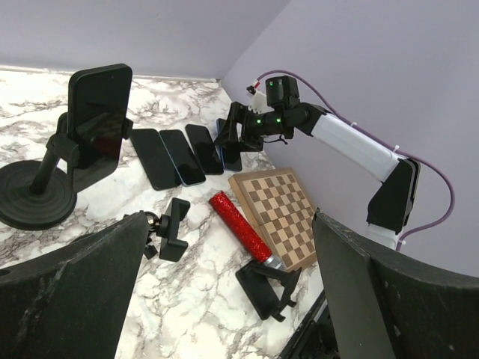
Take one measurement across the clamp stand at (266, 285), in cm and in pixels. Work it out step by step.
Real size ≈ 10.5 cm
Endpoints: (261, 318), (269, 267)
Apparent size = √((269 - 261)² + (318 - 267)²) = 52 px
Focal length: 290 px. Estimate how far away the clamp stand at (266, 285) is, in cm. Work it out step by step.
Depth = focal length × real size / apparent size = 290 × 10.5 / 52 = 58.6 cm
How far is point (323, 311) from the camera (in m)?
0.735
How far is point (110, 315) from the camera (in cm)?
10.9
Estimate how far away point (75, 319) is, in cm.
8.7
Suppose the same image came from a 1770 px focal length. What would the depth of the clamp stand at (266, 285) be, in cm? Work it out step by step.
Depth = focal length × real size / apparent size = 1770 × 10.5 / 52 = 357.4 cm
